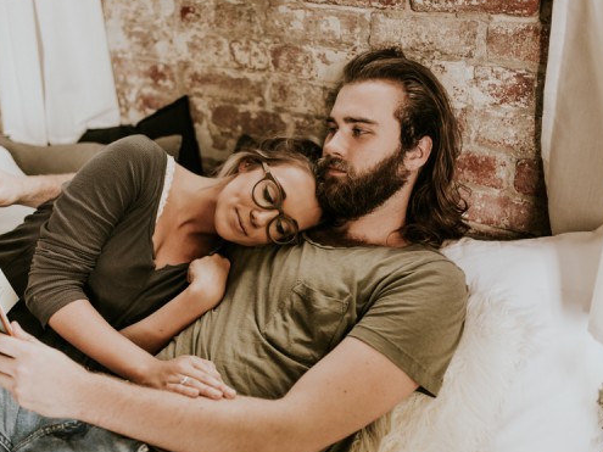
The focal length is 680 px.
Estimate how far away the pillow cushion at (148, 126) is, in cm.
198.0
